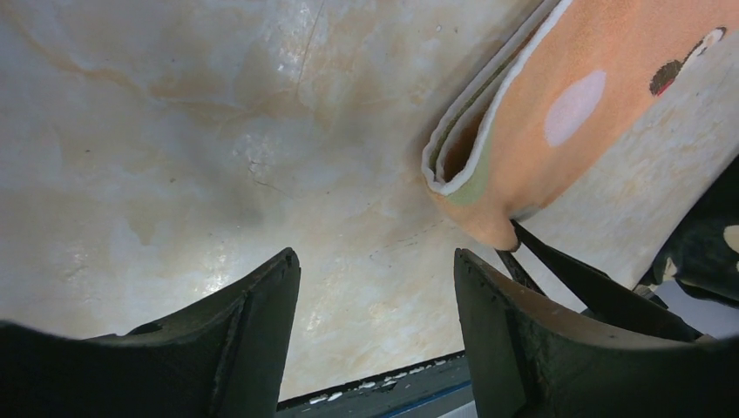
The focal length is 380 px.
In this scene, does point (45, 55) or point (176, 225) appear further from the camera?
point (176, 225)

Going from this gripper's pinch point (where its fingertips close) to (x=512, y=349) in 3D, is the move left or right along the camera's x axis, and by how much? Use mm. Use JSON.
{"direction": "right", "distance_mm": 31}

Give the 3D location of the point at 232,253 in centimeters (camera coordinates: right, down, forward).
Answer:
(-6.1, 1.9, 15.9)

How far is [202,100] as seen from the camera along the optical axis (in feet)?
0.389

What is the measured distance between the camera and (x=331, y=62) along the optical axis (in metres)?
0.134

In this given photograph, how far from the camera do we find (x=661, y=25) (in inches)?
8.37

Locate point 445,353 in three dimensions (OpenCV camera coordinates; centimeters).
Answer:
(6.8, 13.9, 36.2)

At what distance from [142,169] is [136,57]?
35mm

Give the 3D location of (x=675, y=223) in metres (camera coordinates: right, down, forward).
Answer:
(0.455, 0.022, 0.564)

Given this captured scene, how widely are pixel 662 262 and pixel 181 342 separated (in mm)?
776

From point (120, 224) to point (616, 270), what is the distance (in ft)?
1.971

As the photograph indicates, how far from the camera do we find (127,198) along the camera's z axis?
124mm

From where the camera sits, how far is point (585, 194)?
1.050 feet

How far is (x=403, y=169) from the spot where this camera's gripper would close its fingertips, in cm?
5.4

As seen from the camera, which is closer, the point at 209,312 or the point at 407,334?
the point at 209,312

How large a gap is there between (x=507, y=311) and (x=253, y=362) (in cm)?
6.4

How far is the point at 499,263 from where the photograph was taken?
0.305m

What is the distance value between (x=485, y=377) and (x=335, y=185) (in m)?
0.098

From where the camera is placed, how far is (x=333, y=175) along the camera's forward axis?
164 mm

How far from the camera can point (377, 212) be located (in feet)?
0.632

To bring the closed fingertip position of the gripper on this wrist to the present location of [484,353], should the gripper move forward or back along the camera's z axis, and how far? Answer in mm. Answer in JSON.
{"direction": "back", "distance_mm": 41}

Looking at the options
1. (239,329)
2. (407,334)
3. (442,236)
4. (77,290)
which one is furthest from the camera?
(407,334)

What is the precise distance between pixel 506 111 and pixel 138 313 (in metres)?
0.187

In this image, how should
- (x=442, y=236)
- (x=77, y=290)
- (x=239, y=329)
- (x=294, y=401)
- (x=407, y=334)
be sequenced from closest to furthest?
1. (x=239, y=329)
2. (x=77, y=290)
3. (x=442, y=236)
4. (x=294, y=401)
5. (x=407, y=334)

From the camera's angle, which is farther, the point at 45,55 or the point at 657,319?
the point at 657,319

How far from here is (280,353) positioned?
12.0cm

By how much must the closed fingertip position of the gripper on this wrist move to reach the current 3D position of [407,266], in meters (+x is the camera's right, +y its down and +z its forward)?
(0.020, 0.017, 0.088)
